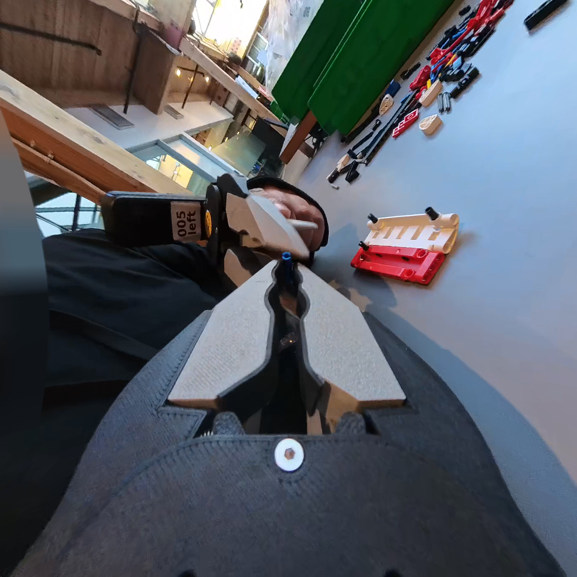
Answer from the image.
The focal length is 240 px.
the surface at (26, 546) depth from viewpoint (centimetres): 15.6
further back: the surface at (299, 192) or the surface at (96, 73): surface at (96, 73)
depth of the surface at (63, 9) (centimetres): 272.1
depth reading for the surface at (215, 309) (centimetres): 9.6
